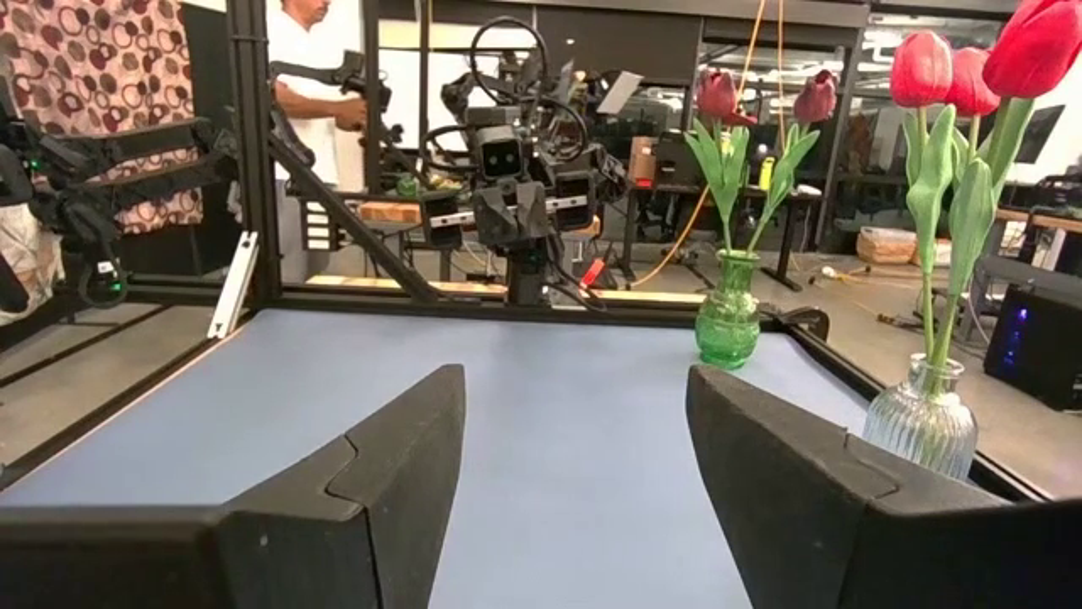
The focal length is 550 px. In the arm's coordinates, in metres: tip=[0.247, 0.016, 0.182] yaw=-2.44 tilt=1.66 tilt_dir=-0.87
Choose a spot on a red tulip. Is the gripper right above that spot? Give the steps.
Red tulip: at (922, 56)
Spot straight below the gripper: below the image
Offset right in the image ≈ 0.228 m
Offset up in the image ≈ 0.276 m
Image right, in the arm's axes = (cos(yaw), sin(yaw)) = (cos(-2.44), sin(-2.44)) = (-0.764, -0.645)
Image up, in the arm's axes = (-sin(yaw), cos(yaw)) = (0.645, -0.764)
Move = offset right × image right + offset up × image up = 0.228 × (-0.764, -0.645) + 0.276 × (0.645, -0.764) = (0.004, -0.358) m
Goal = tip + move = (0.247, 0.016) + (0.004, -0.358) = (0.251, -0.342) m
Length of the move = √(0.004² + (-0.358)²) = 0.358 m
Lined up (within 0.02 m)? 0.358 ≥ 0.02, so no
